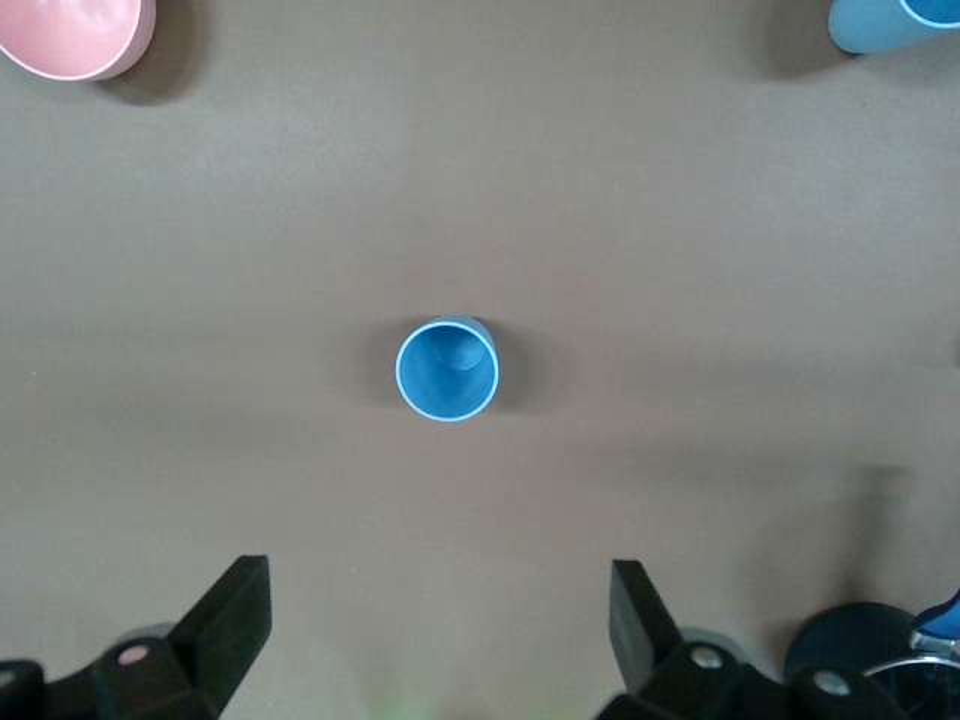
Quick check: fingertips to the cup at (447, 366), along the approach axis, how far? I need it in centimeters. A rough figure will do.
38 cm
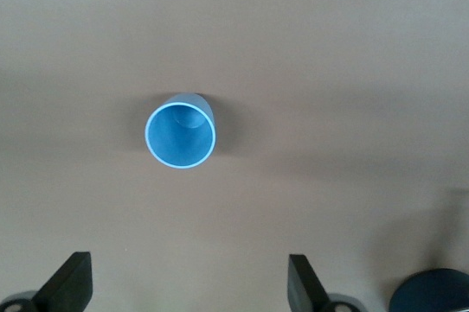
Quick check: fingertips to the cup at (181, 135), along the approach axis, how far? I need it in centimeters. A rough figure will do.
30 cm
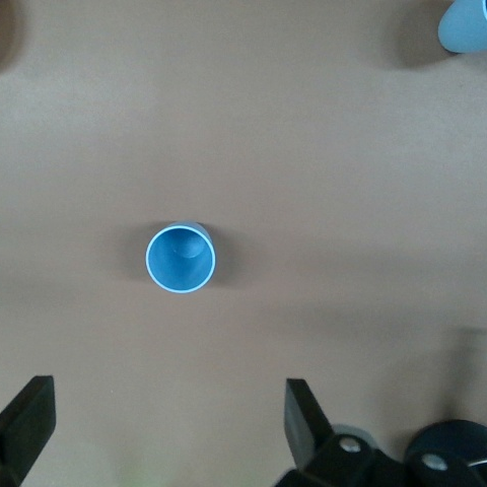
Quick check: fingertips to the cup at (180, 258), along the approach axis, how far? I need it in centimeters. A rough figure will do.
38 cm
